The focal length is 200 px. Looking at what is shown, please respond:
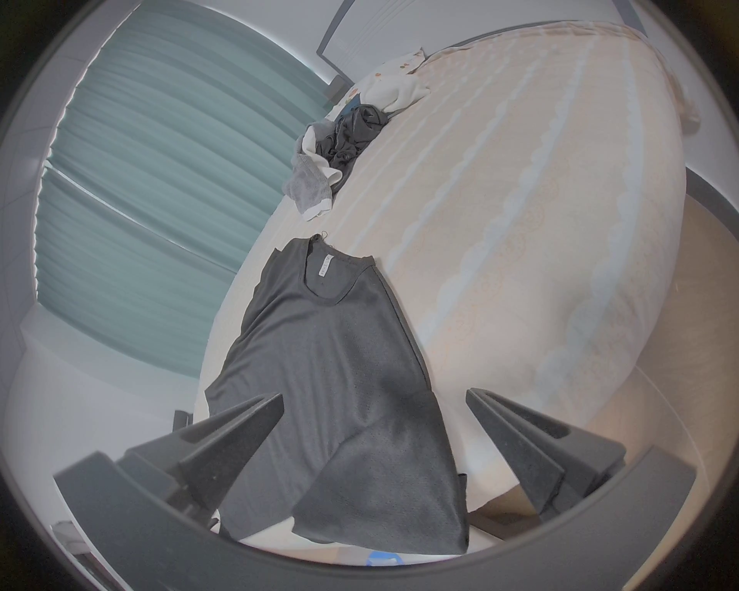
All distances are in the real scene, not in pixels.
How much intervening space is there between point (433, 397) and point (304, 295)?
0.730 feet

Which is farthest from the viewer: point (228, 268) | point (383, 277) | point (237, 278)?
point (228, 268)

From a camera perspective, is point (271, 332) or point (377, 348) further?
point (271, 332)

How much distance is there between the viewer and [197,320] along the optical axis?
160.9 centimetres

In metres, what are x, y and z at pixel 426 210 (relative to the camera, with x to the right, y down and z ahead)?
(0.056, -0.082, 0.181)

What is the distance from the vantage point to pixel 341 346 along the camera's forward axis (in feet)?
0.59

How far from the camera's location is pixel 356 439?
0.12 metres

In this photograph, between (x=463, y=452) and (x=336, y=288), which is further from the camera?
(x=336, y=288)

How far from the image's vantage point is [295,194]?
420 mm

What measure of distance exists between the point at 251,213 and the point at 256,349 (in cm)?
149.1

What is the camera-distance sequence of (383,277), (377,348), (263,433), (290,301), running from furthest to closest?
(290,301) → (383,277) → (377,348) → (263,433)

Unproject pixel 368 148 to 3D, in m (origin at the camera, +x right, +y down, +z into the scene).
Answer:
(-0.002, -0.334, 0.394)

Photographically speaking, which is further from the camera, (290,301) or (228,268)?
(228,268)

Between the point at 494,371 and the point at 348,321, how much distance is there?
13.1 cm

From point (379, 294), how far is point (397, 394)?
3.27 inches

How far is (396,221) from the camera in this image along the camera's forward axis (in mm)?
207

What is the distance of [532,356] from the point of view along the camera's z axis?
81mm

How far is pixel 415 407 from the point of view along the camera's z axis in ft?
0.36

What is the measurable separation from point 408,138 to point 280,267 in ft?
1.10

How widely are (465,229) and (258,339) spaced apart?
1.226 feet

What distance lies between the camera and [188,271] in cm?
135.0

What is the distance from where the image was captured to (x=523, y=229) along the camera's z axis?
0.350ft

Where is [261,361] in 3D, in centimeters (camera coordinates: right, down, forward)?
(-18.3, 11.2, 30.2)
